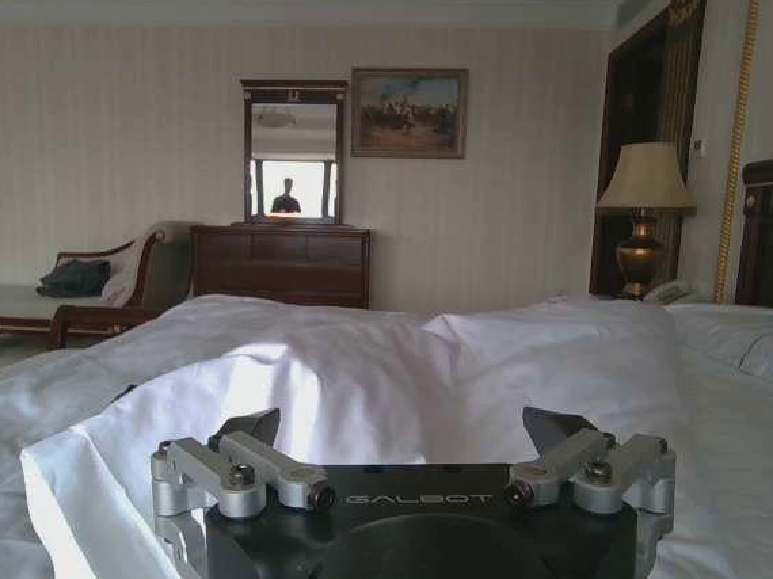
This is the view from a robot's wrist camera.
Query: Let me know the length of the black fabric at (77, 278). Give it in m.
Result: 0.44
